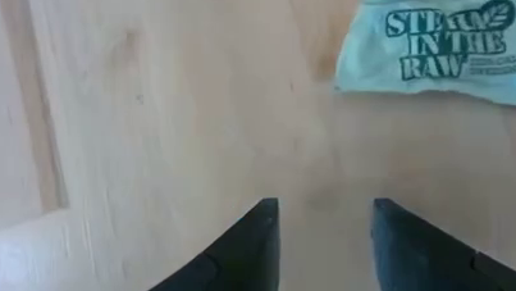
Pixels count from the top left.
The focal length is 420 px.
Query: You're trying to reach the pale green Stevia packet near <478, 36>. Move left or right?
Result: right
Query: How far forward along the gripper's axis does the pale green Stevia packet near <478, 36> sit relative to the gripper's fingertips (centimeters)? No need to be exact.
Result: 1
